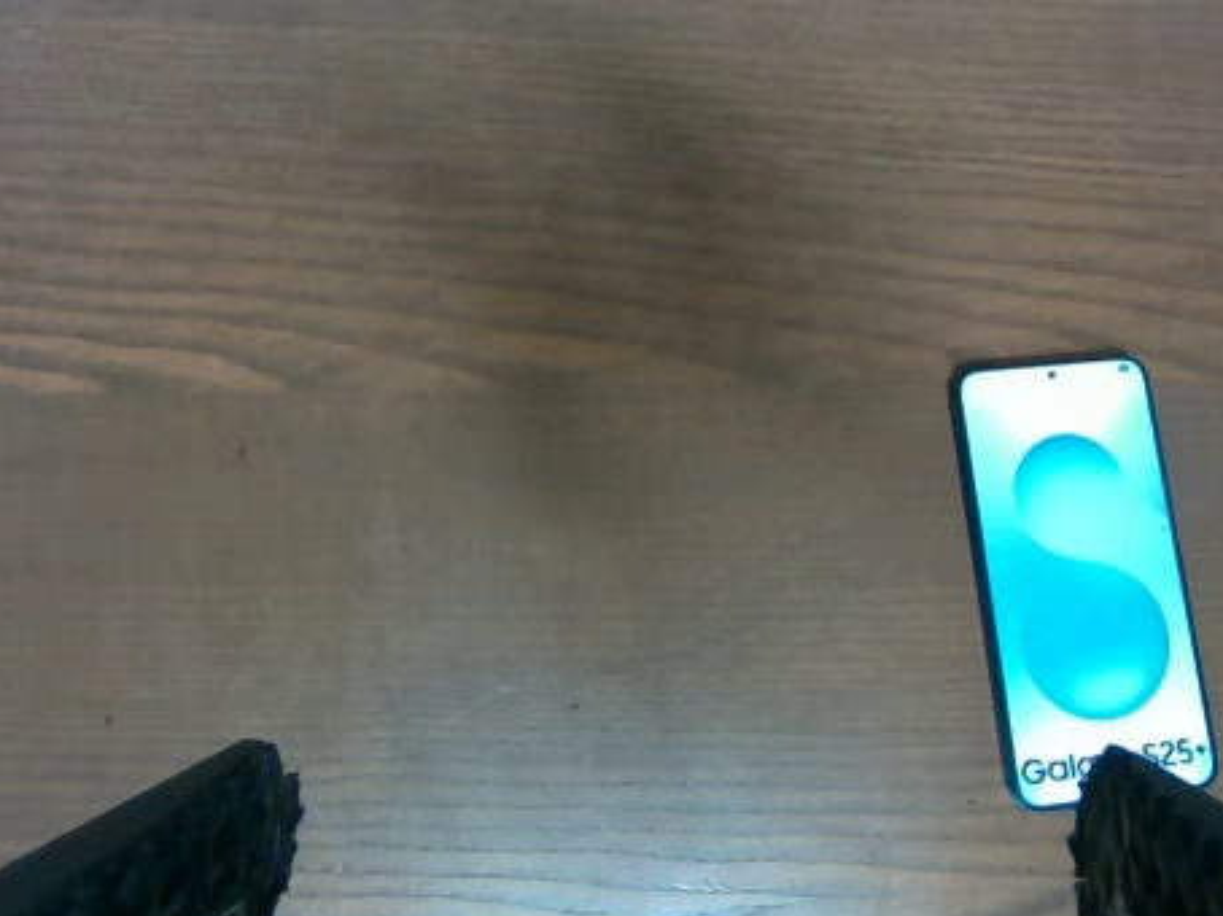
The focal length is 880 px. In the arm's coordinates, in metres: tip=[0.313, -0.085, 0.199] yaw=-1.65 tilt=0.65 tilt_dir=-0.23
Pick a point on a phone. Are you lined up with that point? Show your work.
Phone: pixel (1068, 499)
Where the gripper would land if lowered vertically: (619, 697)
Offset right in the picture ≈ 0.159 m
Offset up in the picture ≈ 0.070 m
Picture right, in the arm's axes = (cos(yaw), sin(yaw)) = (cos(-1.65), sin(-1.65)) = (-0.079, -0.997)
Picture up, in the arm's axes = (-sin(yaw), cos(yaw)) = (0.997, -0.079)
Move = offset right × picture right + offset up × picture up = 0.159 × (-0.079, -0.997) + 0.070 × (0.997, -0.079) = (0.057, -0.164) m
Goal = tip + move = (0.313, -0.085) + (0.057, -0.164) = (0.370, -0.249) m
Length of the move = √(0.057² + (-0.164)²) = 0.174 m
Lined up (within 0.02 m)? 0.174 ≥ 0.02, so no
